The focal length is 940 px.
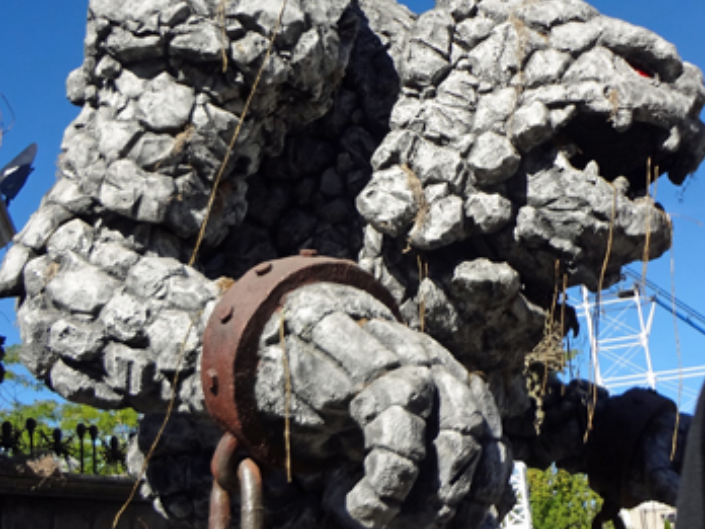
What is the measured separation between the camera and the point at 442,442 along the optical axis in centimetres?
236

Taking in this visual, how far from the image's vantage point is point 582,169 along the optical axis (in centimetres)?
343

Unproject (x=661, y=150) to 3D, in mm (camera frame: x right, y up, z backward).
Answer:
(1123, 412, -3351)

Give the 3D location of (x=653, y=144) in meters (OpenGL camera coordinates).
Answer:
(1.10, 0.44, -3.37)

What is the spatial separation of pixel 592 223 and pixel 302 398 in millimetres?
1314

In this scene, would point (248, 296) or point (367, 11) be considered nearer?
point (248, 296)

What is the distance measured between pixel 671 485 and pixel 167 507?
1921 mm

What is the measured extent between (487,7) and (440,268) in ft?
3.36

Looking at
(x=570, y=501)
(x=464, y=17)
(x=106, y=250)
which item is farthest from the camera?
(x=570, y=501)

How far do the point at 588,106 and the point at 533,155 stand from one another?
0.87 ft

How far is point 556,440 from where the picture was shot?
411 cm

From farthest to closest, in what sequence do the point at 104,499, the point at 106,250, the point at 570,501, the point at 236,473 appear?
the point at 570,501, the point at 104,499, the point at 106,250, the point at 236,473

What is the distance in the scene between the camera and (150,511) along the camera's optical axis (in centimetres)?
598

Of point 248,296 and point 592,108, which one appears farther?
point 592,108

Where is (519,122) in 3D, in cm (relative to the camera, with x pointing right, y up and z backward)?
(58, 50, -324)

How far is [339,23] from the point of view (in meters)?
3.43

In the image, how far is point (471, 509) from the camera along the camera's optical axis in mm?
2421

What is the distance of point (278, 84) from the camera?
319 centimetres

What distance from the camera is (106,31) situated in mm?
3143

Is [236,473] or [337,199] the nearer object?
[236,473]

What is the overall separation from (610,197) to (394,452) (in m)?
1.43

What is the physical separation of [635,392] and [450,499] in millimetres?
1928

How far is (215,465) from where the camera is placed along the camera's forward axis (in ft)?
7.77
